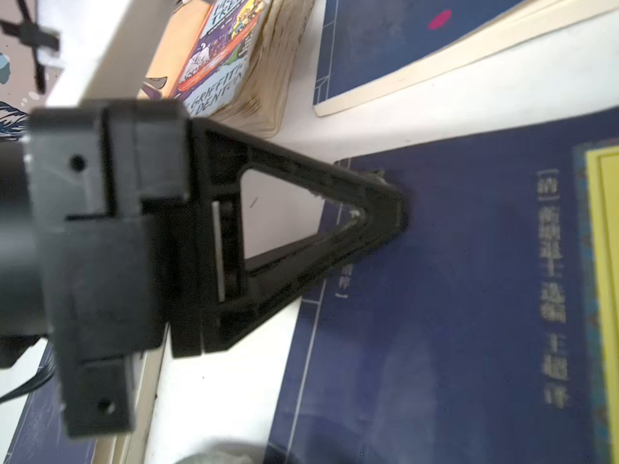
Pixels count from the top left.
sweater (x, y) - Not found.
